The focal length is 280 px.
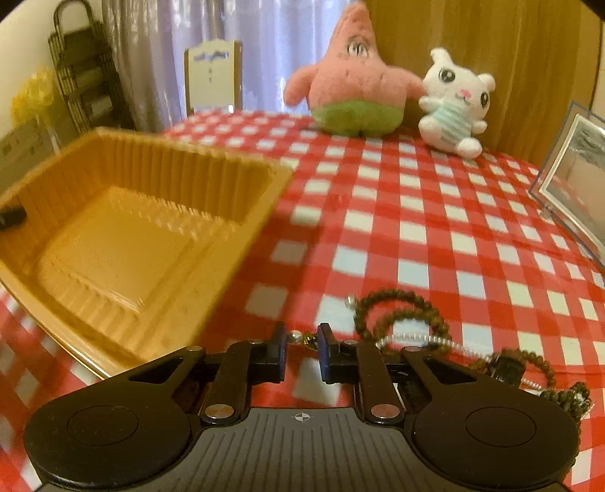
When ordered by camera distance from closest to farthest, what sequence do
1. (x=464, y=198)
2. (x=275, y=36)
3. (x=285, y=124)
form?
(x=464, y=198) → (x=285, y=124) → (x=275, y=36)

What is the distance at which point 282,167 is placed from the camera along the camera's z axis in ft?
0.79

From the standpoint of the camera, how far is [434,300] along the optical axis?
205 millimetres

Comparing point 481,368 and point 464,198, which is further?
point 464,198

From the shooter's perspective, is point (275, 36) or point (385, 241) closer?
point (385, 241)

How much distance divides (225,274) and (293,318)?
0.214 ft

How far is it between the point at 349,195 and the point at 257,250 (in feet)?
0.42

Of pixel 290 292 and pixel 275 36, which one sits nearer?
pixel 290 292

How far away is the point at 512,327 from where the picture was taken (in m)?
0.18

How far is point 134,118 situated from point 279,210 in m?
2.15

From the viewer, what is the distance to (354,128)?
1.380ft

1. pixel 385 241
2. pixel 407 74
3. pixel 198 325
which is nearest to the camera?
pixel 198 325

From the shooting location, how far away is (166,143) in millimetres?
255

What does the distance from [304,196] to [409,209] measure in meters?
0.12

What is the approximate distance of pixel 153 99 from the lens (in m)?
1.51

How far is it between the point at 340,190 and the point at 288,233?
0.316 feet

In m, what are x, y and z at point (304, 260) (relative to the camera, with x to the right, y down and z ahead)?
(0.002, 0.000, 0.240)

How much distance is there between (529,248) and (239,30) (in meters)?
1.56

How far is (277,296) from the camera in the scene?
214 millimetres

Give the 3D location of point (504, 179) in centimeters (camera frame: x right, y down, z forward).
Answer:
(32.9, -13.3, 35.9)

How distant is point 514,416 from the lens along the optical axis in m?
0.04

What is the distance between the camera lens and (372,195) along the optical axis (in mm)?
312

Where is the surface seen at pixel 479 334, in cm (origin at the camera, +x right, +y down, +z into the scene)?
(13.5, 5.6, 18.0)
